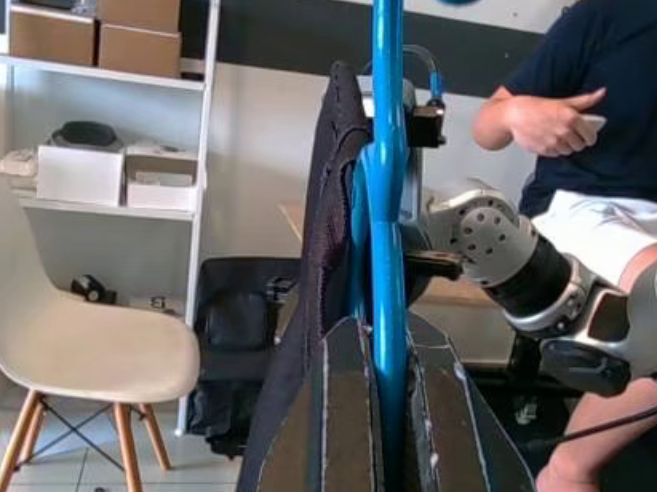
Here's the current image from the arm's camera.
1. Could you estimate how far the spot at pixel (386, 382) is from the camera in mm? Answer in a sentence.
From the look of it, the spot at pixel (386, 382) is 83 mm from the camera.
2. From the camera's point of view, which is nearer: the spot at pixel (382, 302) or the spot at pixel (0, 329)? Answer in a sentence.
The spot at pixel (382, 302) and the spot at pixel (0, 329) differ in depth, and the closer of them is the spot at pixel (382, 302).
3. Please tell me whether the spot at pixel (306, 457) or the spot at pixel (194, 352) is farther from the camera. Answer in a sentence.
In terms of distance to the camera, between the spot at pixel (306, 457) and the spot at pixel (194, 352) the larger belongs to the spot at pixel (194, 352).
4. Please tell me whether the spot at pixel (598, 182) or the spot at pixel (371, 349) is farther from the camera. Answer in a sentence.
Ranking the spot at pixel (598, 182) and the spot at pixel (371, 349) by depth, the farther comes out as the spot at pixel (598, 182).
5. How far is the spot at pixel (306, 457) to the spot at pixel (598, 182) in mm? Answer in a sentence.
The vector from the spot at pixel (306, 457) to the spot at pixel (598, 182) has a length of 1072 mm.
